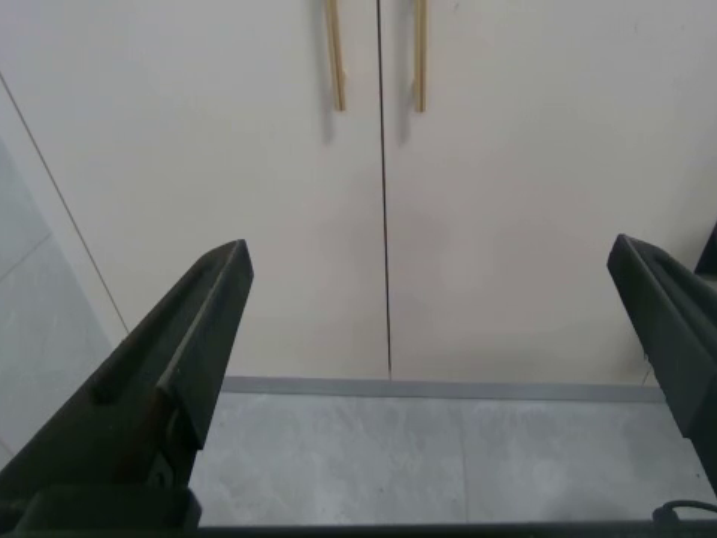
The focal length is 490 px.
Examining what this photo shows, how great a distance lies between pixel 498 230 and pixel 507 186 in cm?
6.1

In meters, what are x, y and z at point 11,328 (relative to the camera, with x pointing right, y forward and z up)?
(-0.405, 0.597, -0.069)

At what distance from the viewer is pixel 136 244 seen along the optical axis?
0.644 m

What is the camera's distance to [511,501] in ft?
2.294

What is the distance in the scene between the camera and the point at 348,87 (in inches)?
19.51

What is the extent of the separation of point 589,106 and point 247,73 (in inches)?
13.65

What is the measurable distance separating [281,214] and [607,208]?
38.4cm

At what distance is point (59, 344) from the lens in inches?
26.23

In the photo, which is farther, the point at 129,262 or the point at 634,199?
the point at 129,262

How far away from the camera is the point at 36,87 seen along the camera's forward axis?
0.533 m

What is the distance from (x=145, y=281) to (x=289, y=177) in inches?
10.61

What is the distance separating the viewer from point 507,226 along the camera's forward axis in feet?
1.887

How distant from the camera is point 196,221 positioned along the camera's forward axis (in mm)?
614

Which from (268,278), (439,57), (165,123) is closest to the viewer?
(439,57)

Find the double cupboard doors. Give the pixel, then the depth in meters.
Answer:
[386, 178], 0.553 meters

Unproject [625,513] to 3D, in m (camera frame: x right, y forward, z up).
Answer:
(0.391, 0.676, -0.359)

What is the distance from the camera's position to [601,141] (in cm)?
49.9

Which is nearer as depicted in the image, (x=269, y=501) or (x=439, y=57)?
(x=439, y=57)
